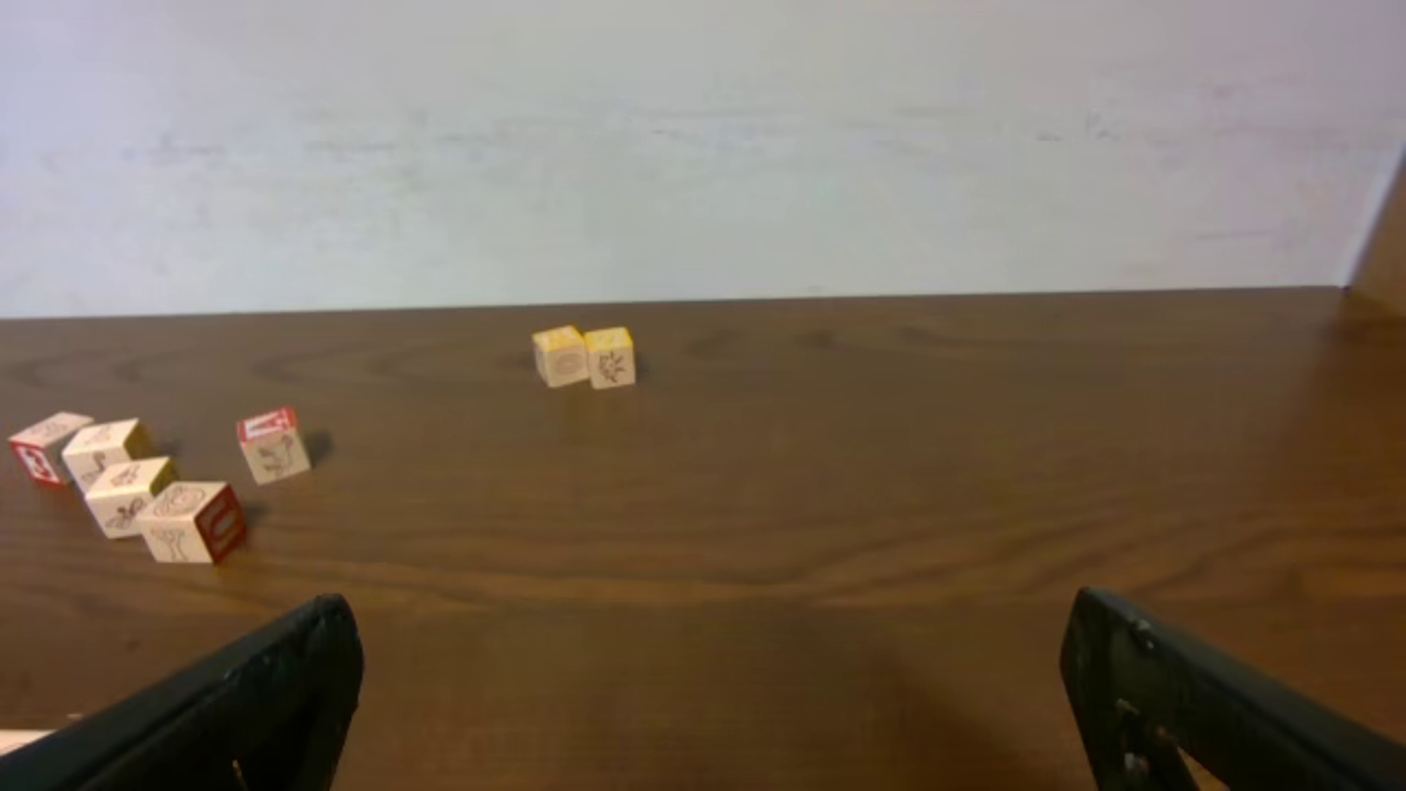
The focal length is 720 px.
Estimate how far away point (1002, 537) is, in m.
0.355
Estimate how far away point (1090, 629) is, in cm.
8.6
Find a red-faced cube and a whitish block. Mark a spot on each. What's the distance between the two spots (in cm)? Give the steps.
Red-faced cube: at (192, 519), depth ≈ 33.6 cm
Whitish block: at (128, 484), depth ≈ 35.9 cm
Offset in the image plane ≈ 5.1 cm
Depth offset = 35.9 - 33.6 = 2.3 cm
Straight-line distance = sqrt(offset in the image plane^2 + depth offset^2) = sqrt(5.1^2 + 2.3^2) = 5.6 cm
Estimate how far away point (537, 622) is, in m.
0.315
